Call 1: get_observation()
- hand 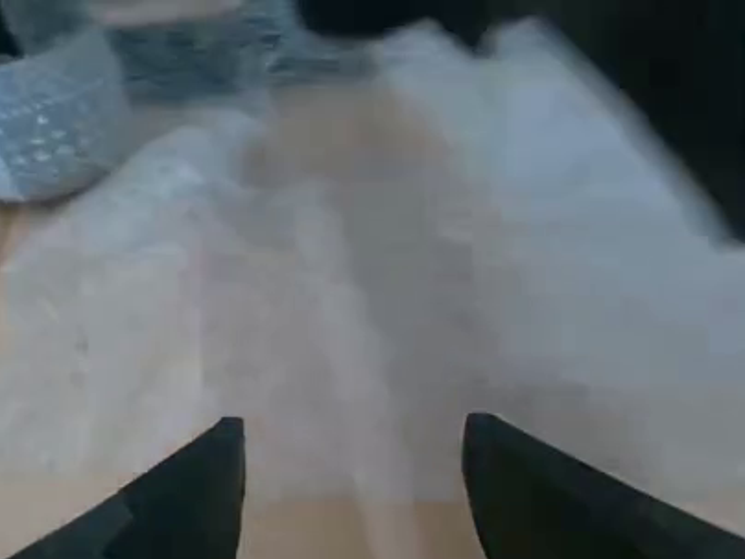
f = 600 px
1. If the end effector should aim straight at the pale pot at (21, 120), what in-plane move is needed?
left: 13.0cm, up: 5.2cm
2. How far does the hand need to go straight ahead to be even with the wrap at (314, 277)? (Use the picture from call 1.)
13.6cm
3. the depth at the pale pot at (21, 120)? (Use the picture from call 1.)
25.6cm
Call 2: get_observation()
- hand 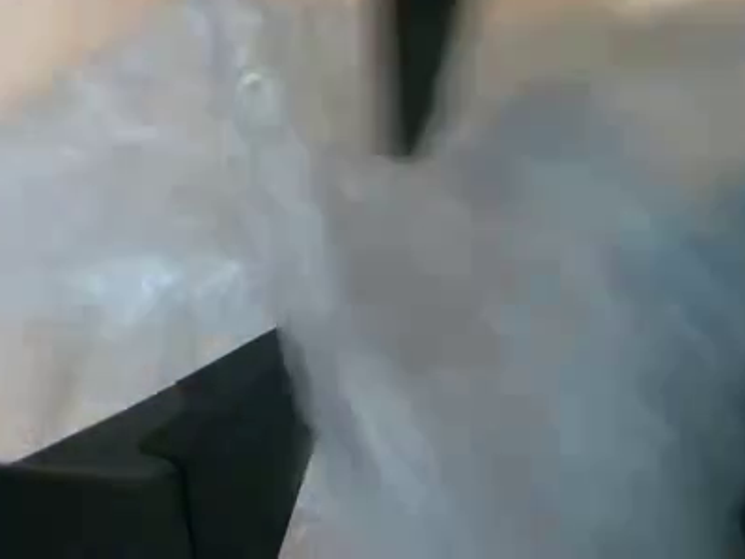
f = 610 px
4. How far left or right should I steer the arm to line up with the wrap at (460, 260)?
left: 0.6cm
